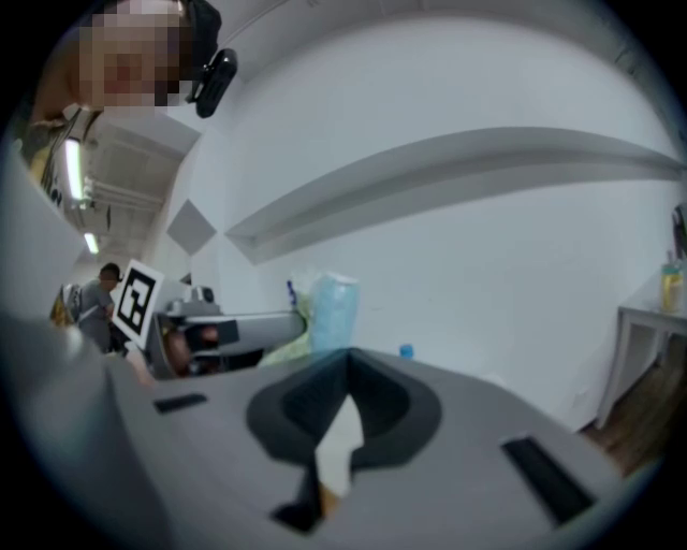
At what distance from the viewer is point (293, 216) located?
66.0 centimetres

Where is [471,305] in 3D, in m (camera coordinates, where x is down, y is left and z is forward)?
(0.109, -0.395, 0.434)

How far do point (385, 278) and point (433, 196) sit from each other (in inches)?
12.76

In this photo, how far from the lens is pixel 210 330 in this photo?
0.104 metres

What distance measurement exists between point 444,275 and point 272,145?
0.816 meters

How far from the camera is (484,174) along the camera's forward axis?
41.0 cm

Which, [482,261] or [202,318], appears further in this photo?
[482,261]

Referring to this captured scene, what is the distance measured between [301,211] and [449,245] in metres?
0.569

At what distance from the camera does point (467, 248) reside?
0.442 meters

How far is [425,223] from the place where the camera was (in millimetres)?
488

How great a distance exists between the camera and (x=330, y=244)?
604mm

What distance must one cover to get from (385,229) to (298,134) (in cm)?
48.1

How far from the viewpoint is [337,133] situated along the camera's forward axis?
0.425 metres

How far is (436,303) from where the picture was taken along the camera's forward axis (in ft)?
1.552

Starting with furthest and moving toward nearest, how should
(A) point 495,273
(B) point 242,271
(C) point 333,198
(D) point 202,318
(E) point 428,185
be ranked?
(B) point 242,271, (C) point 333,198, (E) point 428,185, (A) point 495,273, (D) point 202,318

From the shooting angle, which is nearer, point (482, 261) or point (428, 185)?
point (482, 261)

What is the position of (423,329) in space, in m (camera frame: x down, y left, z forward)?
(0.190, -0.250, 0.485)

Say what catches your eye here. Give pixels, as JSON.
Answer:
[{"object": "pack", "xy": [330, 310]}]
